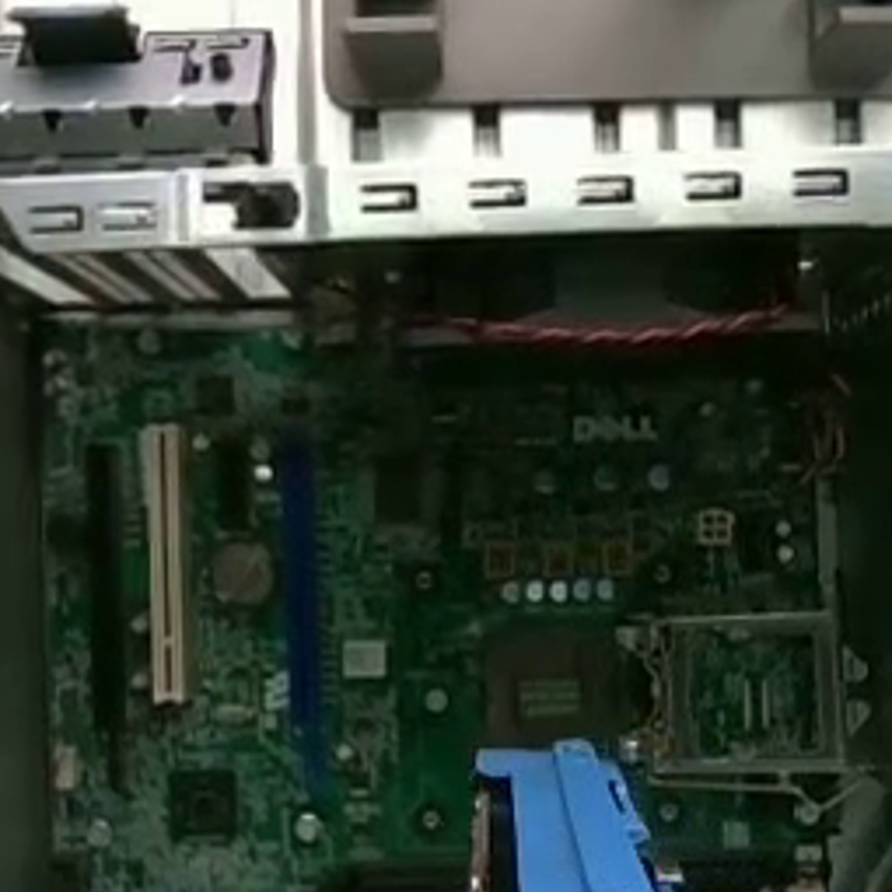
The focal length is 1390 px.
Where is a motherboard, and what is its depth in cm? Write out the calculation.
Position in the image: (344, 564)
Edges: (52, 706), (860, 684)
Size in the image = sqrt((860 - 52)**2 + (706 - 684)**2) = 808 px
Physical size ~ 24.9 cm
Depth = focal length * physical size / size in the image = 1390 * 24.9 / 808 = 42.8 cm
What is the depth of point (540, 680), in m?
0.433
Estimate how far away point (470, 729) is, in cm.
43.4
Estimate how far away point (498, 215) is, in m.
0.280
